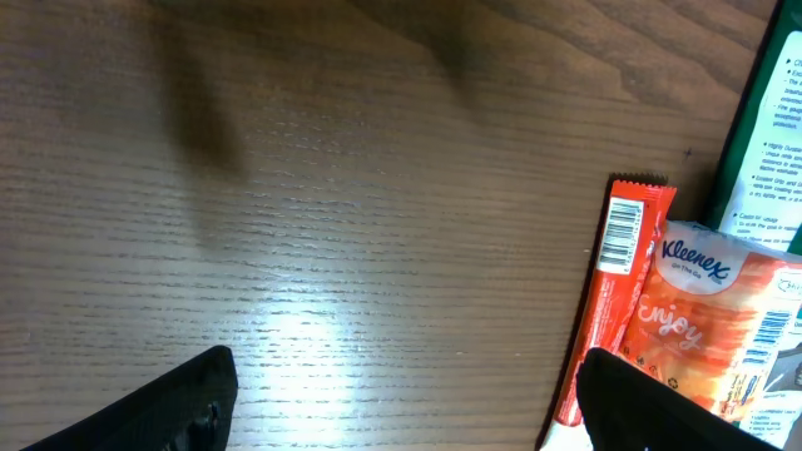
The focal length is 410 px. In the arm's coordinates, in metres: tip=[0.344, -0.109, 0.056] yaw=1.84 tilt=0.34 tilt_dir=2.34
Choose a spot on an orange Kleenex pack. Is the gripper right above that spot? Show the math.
Orange Kleenex pack: pixel (702, 315)
Spot straight below the gripper: (350, 265)
Gap right in the image ≈ 0.143 m
Gap up in the image ≈ -0.025 m
Image right, in the arm's axes = (cos(yaw), sin(yaw)) = (cos(1.84), sin(1.84)) = (-0.266, 0.964)
Image up, in the arm's axes = (-sin(yaw), cos(yaw)) = (-0.964, -0.266)
Move = gap right × image right + gap up × image up = 0.143 × (-0.266, 0.964) + (-0.025) × (-0.964, -0.266) = (-0.014, 0.145) m
New position = tip + move = (0.344, -0.109) + (-0.014, 0.145) = (0.330, 0.036) m
Distance to move = √((-0.014)² + 0.145²) = 0.146 m
Lined up (within 0.02 m)? 0.146 ≥ 0.02, so no
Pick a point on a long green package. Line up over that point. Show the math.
Long green package: pixel (771, 139)
Spot straight below the gripper: (350, 265)
Gap right in the image ≈ 0.193 m
Gap up in the image ≈ 0.045 m
Image right, in the arm's axes = (cos(yaw), sin(yaw)) = (cos(1.84), sin(1.84)) = (-0.266, 0.964)
Image up, in the arm's axes = (-sin(yaw), cos(yaw)) = (-0.964, -0.266)
Move = gap right × image right + gap up × image up = 0.193 × (-0.266, 0.964) + 0.045 × (-0.964, -0.266) = (-0.095, 0.174) m
New position = tip + move = (0.344, -0.109) + (-0.095, 0.174) = (0.249, 0.065) m
Distance to move = √((-0.095)² + 0.174²) = 0.198 m
Lined up before moving (within 0.02 m)? 0.198 ≥ 0.02, so no
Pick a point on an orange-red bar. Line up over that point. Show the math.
Orange-red bar: pixel (620, 288)
Spot straight below the gripper: (350, 265)
Gap right in the image ≈ 0.122 m
Gap up in the image ≈ -0.021 m
Image right, in the arm's axes = (cos(yaw), sin(yaw)) = (cos(1.84), sin(1.84)) = (-0.266, 0.964)
Image up, in the arm's axes = (-sin(yaw), cos(yaw)) = (-0.964, -0.266)
Move = gap right × image right + gap up × image up = 0.122 × (-0.266, 0.964) + (-0.021) × (-0.964, -0.266) = (-0.012, 0.123) m
New position = tip + move = (0.344, -0.109) + (-0.012, 0.123) = (0.332, 0.014) m
Distance to move = √((-0.012)² + 0.123²) = 0.124 m
Lined up before moving (within 0.02 m)? 0.124 ≥ 0.02, so no
